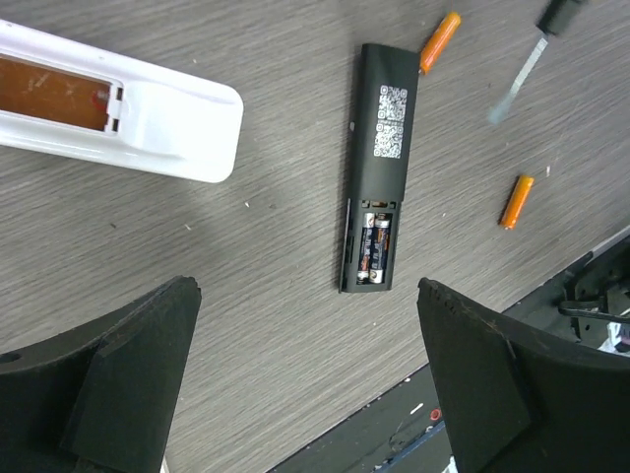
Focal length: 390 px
Input: Estimate how far point (528, 414) lies from point (327, 379) in the physical scene.
Output: 20.5 cm
Input: For my depth test, please say which of point (615, 236) and point (528, 414) is the farther object.
Output: point (615, 236)
Input: camera to point (382, 203) longer than camera to point (498, 230)?
Output: no
Input: What depth does the camera see point (40, 410) at?
Output: 6.3 cm
Input: What depth does the camera see point (282, 276) at?
Output: 23.8 cm
